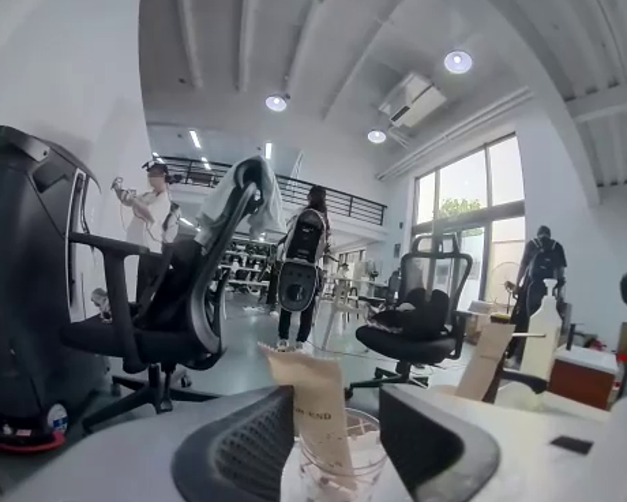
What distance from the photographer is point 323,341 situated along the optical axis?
1.892 metres

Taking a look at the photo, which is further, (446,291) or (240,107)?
(240,107)

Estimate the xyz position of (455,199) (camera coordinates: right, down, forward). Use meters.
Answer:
(3.341, -1.324, 4.232)

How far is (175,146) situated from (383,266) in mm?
7540

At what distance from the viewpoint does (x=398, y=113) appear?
152.49 inches

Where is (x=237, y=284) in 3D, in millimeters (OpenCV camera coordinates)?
(-2054, 866, 5390)

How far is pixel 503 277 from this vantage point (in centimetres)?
281.3

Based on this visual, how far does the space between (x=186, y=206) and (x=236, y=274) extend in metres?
2.374

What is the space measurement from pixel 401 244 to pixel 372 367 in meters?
4.373

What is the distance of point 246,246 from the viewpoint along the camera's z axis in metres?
5.636

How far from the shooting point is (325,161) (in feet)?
19.877

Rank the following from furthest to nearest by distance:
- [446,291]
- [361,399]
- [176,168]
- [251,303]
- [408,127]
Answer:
[176,168] → [408,127] → [251,303] → [446,291] → [361,399]

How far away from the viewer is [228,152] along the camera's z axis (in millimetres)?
6153

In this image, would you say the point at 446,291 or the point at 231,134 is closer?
the point at 446,291

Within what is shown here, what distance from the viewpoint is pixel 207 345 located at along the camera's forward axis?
0.599m

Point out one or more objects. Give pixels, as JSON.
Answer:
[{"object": "clear plastic cup", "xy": [342, 459]}, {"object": "tan paper sleeve", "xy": [316, 409]}]

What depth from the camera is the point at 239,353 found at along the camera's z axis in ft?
5.186

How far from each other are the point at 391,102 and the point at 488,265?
4.142 metres
